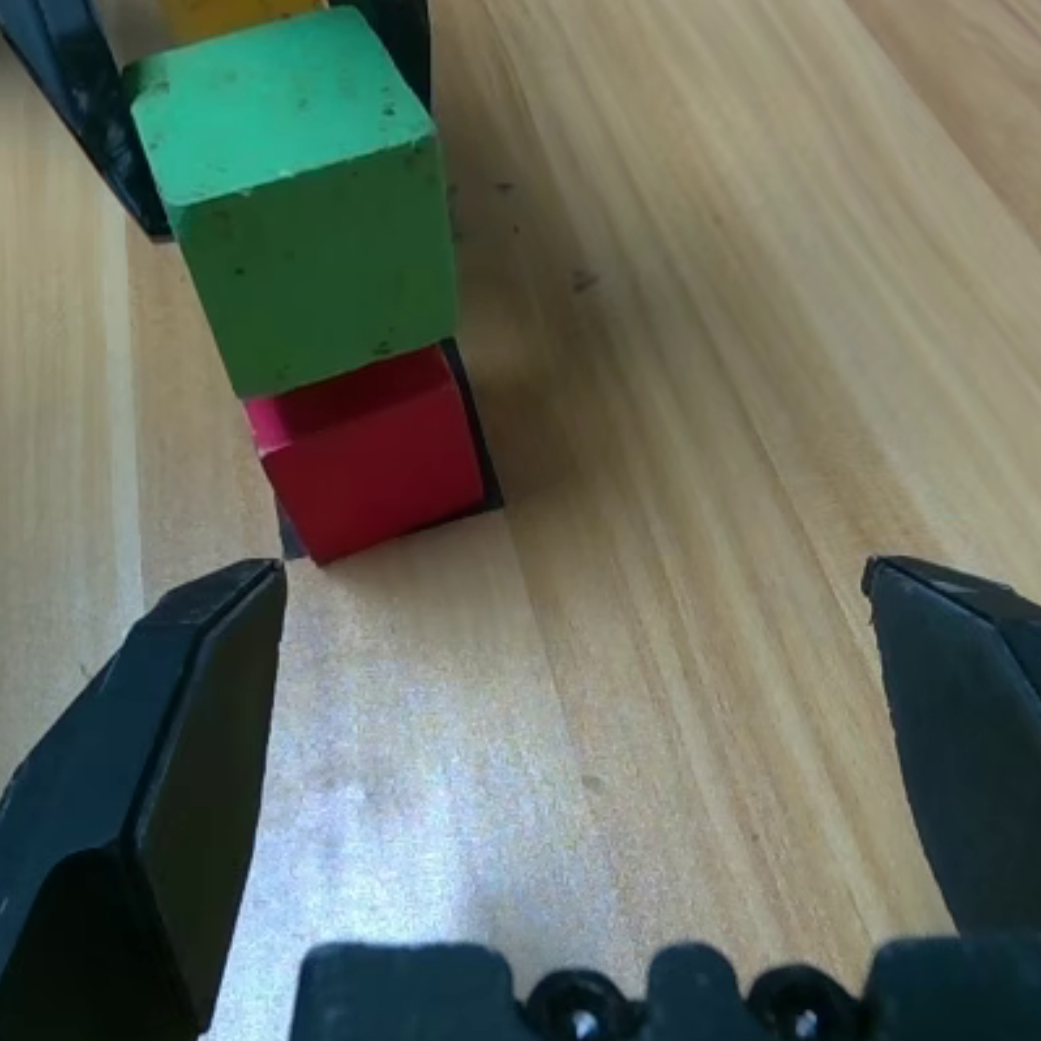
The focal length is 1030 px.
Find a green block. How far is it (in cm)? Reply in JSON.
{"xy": [293, 152], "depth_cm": 14.7}
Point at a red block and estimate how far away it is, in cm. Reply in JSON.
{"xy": [369, 457], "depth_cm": 20.2}
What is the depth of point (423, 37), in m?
0.168
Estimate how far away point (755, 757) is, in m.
0.184
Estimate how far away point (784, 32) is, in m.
0.298
